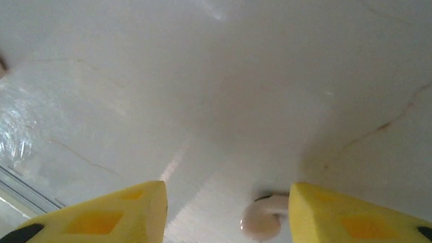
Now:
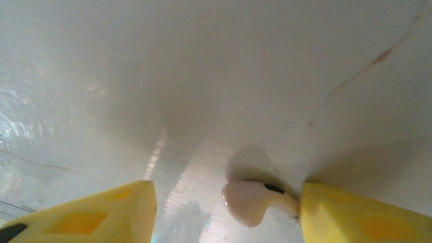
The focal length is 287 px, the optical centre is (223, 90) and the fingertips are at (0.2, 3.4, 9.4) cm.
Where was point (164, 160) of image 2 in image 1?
[186, 168]
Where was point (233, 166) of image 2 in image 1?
[252, 190]
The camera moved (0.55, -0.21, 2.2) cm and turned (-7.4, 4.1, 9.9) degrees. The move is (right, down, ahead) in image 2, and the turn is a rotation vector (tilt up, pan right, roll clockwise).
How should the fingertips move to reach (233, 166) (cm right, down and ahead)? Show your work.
Match in image 1: (252, 190)
Lens distortion: small
Without the rotation = (252, 190) rotated by (7.4, -4.1, -9.9) degrees = (244, 145)
Parallax in y = 145 − 166 = -21 px
Pixels from centre = 145 − 90 = 55 px
Depth = (focal length × move down − pixels from centre × move ahead) ÷ parallax = (287 × (-0.21) − 55 × 2.2) ÷ (-21) = (-60.27 − 121) ÷ (-21) = -181.27 ÷ (-21) = 8.6 cm
Right of the camera = (x − centre x) × depth ÷ focal length = (233 − 223) × 8.6 ÷ 287 = 0.3 cm
Down from the camera = (y − centre y) × depth ÷ focal length = (166 − 90) × 8.6 ÷ 287 = 2.3 cm
From the fingertips = (right, down, depth) − fingertips = (0.3, 2.3, 8.6) − (0.2, 3.4, 9.4) = (0.1, -1.1, -0.8) cm
Between the fingers? maybe
